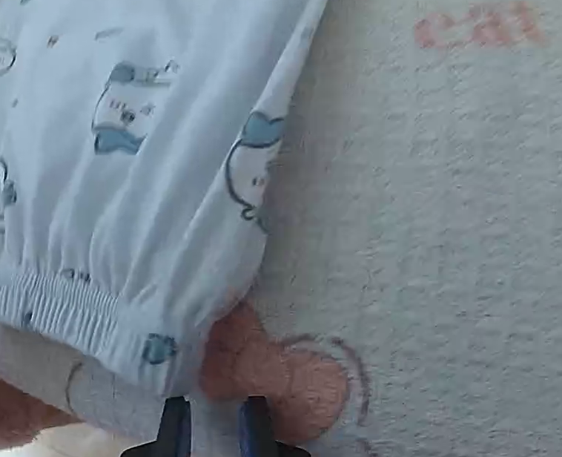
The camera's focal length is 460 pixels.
For my depth test, please say which of pixel (374, 344) and pixel (153, 109) is the farther object.
pixel (153, 109)
How far back from the lens is the pants at (139, 108)?
approximately 141 mm
What's the depth of pixel (146, 41) in this frame?
approximately 148 mm
What's the distance to pixel (380, 196) from the camera position?
approximately 120 mm
Is pixel (34, 150) less than 300 mm away from where the picture was taken?
yes
Does pixel (275, 114) sit beyond the 70 mm mark from the camera?
yes
Camera distance of pixel (136, 185)?
approximately 135 mm
